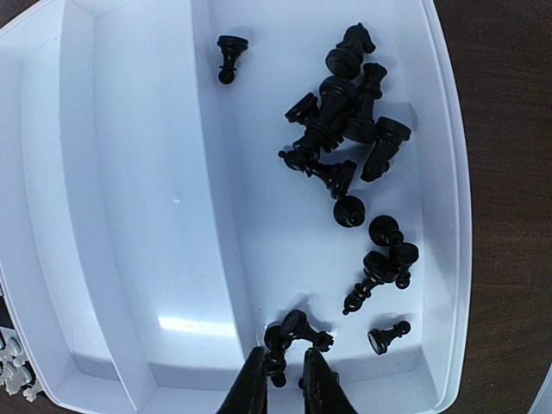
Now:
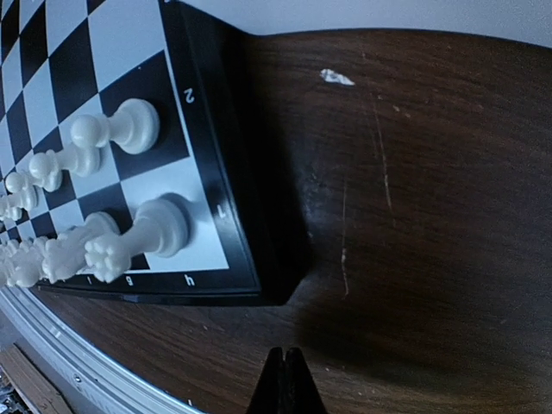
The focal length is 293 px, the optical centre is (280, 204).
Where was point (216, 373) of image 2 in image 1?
out of view
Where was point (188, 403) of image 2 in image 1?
out of view
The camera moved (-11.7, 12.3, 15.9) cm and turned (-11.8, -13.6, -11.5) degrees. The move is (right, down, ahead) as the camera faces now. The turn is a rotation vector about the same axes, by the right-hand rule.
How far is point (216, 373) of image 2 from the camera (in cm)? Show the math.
Same point in image 1: out of view, so can't triangulate
Estimated depth ≈ 12.2 cm
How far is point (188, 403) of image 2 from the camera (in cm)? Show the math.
Same point in image 1: out of view, so can't triangulate
Estimated depth ≈ 14.4 cm
